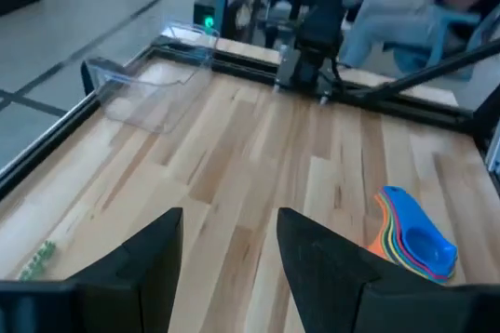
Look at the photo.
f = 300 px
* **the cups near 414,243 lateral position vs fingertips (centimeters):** right by 23.1
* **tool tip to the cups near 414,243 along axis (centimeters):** 20.2
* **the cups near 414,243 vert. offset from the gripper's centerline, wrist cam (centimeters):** down by 14.4
